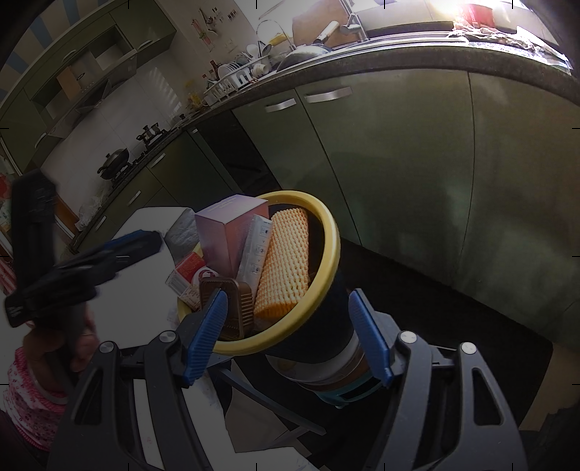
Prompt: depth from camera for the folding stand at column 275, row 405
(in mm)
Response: 490 mm.

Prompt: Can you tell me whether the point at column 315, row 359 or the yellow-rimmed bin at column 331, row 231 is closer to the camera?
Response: The yellow-rimmed bin at column 331, row 231.

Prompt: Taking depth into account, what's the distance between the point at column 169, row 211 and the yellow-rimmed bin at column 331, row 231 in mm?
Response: 488 mm.

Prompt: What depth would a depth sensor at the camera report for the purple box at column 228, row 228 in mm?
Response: 230 mm.

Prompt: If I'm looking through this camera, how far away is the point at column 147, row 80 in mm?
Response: 1394 mm.

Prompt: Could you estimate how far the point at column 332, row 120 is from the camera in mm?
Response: 475 mm.

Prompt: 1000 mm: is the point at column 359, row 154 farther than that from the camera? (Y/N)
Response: N.

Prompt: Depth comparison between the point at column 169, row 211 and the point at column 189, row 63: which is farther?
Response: The point at column 189, row 63.

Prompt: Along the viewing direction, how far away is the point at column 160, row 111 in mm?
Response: 1603 mm.

